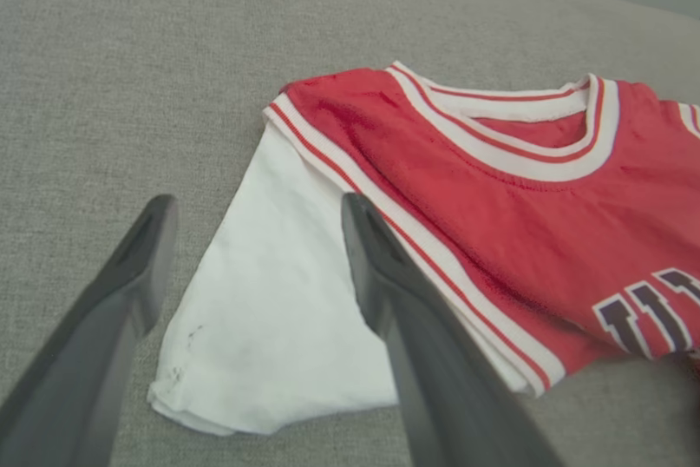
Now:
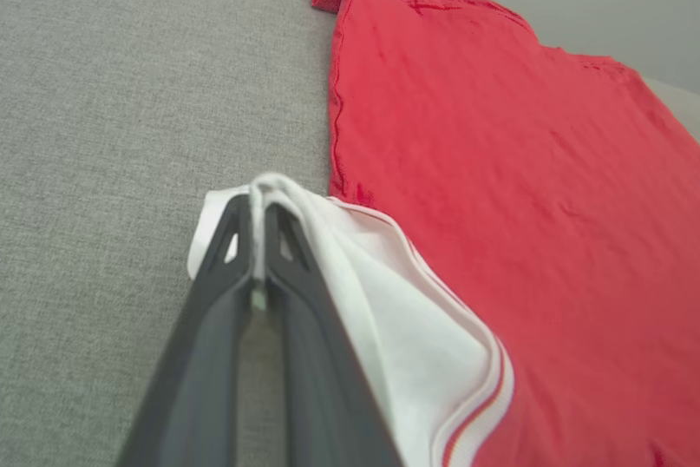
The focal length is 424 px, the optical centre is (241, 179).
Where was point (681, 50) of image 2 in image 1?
out of view
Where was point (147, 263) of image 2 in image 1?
[63, 309]
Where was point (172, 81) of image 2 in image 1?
[85, 80]
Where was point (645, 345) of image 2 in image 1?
hidden
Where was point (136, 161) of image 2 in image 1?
[46, 186]
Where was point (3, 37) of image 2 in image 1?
out of view
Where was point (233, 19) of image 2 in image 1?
out of view
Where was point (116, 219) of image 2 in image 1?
[25, 260]
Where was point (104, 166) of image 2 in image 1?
[8, 197]
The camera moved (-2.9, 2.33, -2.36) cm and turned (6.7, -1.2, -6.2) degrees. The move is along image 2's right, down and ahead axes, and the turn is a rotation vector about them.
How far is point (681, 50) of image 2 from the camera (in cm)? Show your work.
Match in image 1: out of view, so can't triangulate
Depth by eye ≈ 61.4 cm
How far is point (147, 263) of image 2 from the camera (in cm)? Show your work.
Match in image 1: (63, 309)
Lens distortion: small
With the camera's turn undone = (63, 309) rotated by (-6.7, 1.2, 6.2) degrees = (50, 343)
Disparity in x = 50 − 147 = -97 px
Pixels from centre = 50 − 241 = -191 px
Depth = (focal length × move right − pixels from centre × move ahead) ÷ disparity = (424 × (-2.9) − (-191) × (-2.36)) ÷ (-97) = (-1229.6 − 450.76) ÷ (-97) = -1680.36 ÷ (-97) = 17.3 cm
